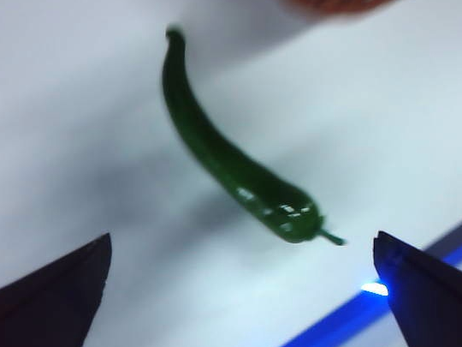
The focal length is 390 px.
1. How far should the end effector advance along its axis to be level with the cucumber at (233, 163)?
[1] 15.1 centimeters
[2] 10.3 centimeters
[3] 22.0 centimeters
2
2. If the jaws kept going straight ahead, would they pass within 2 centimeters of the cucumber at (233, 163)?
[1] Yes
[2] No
1
